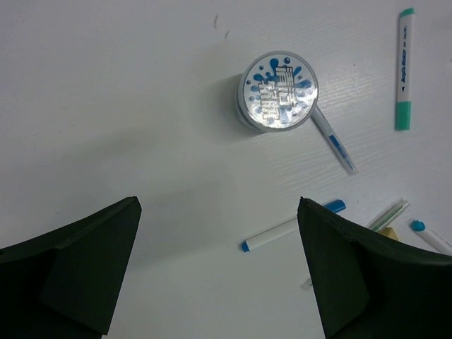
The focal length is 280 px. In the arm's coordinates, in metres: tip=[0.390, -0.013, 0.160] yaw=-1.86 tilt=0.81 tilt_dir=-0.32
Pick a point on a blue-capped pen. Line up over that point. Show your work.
Blue-capped pen: at (342, 158)
Going straight down, the gripper lands at: (217, 178)
Gap right in the picture ≈ 0.136 m
Gap up in the picture ≈ 0.020 m
Picture right, in the arm's axes = (cos(yaw), sin(yaw)) = (cos(-1.86), sin(-1.86)) = (-0.285, -0.958)
Picture up, in the arm's axes = (-sin(yaw), cos(yaw)) = (0.958, -0.285)
Move = gap right × picture right + gap up × picture up = 0.136 × (-0.285, -0.958) + 0.020 × (0.958, -0.285) = (-0.020, -0.136) m
Target = tip + move = (0.390, -0.013) + (-0.020, -0.136) = (0.370, -0.149) m
Length of the move = √((-0.020)² + (-0.136)²) = 0.137 m
Lined up before the move (within 0.02 m)? 0.137 ≥ 0.02, so no
